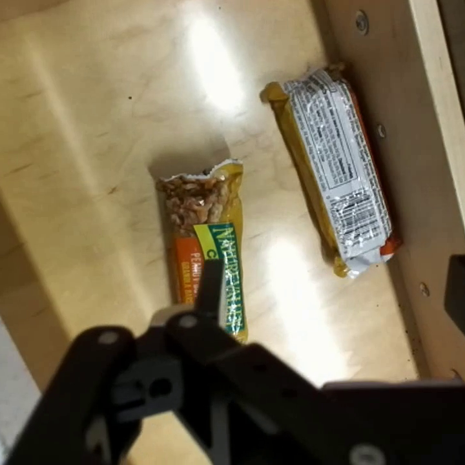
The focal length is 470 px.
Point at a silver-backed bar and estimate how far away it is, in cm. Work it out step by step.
Pixel: (338, 158)
Opposite edges: (300, 77), (373, 264)
Size in the image = sqrt((373 - 300)**2 + (264 - 77)**2) = 201 px
Physical size ~ 12.3 cm
Depth = focal length * physical size / size in the image = 470 * 12.3 / 201 = 28.8 cm
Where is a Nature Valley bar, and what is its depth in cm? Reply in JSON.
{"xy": [201, 217], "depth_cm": 26.3}
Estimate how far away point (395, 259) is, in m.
0.315
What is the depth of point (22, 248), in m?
0.275
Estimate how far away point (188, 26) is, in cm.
26.8
